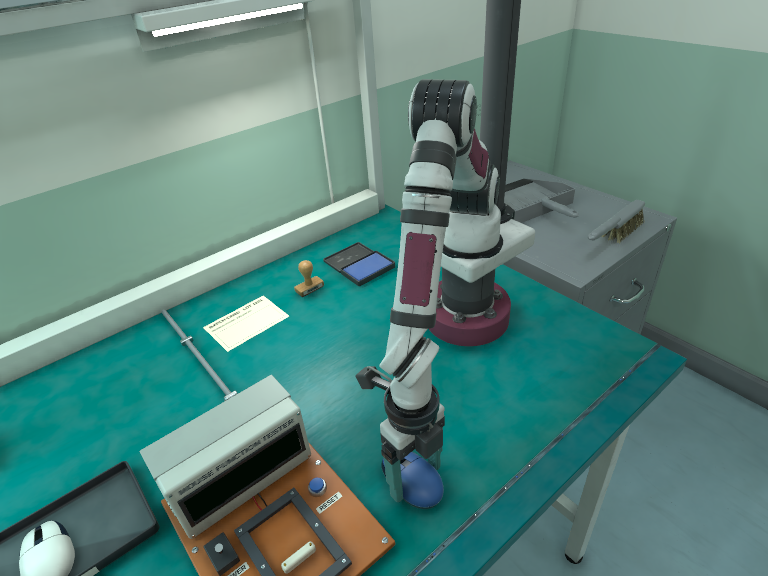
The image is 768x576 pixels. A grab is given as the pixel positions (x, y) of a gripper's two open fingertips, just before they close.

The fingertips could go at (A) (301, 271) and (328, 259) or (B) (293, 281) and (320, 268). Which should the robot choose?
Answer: B

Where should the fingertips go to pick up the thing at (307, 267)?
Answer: [[292, 280], [319, 267]]

